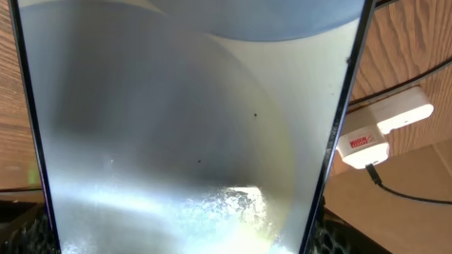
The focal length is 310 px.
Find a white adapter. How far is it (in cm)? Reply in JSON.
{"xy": [404, 108], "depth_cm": 33.9}
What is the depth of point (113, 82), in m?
0.07
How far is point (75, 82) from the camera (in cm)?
7.3
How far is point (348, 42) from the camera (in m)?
0.07
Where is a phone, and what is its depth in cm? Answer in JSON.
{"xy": [190, 37], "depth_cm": 7.0}
